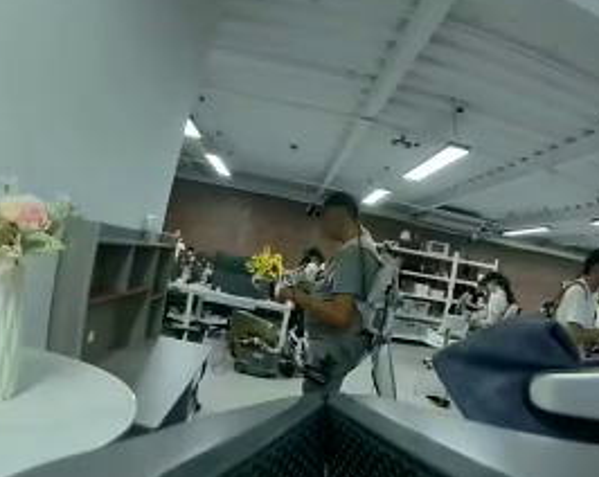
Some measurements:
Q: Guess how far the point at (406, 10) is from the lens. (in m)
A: 1.8
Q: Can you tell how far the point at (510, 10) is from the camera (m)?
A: 1.3
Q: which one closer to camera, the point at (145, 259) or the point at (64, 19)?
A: point at (64, 19)
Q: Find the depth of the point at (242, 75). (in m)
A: 3.0
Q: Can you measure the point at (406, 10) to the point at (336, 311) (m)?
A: 1.8
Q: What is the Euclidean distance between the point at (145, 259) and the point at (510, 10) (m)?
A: 2.2
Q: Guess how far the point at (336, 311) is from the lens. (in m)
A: 1.6
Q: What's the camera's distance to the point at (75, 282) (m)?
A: 1.0
